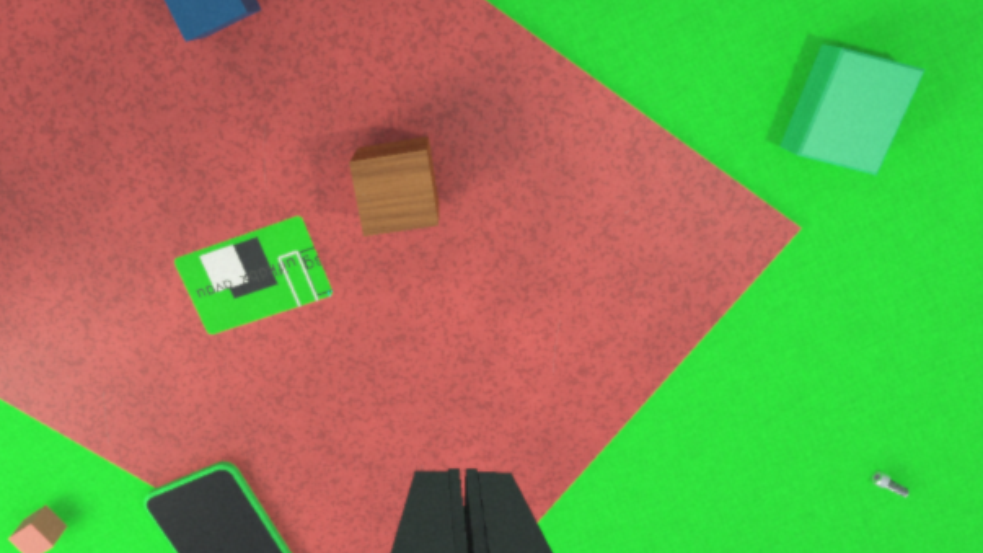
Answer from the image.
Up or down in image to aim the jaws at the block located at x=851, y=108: up
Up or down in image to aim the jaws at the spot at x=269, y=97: up
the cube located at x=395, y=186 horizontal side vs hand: left
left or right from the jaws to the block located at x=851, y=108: right
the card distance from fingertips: 36.7 centimetres
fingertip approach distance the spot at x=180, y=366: 34.8 centimetres
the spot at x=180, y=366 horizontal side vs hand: left
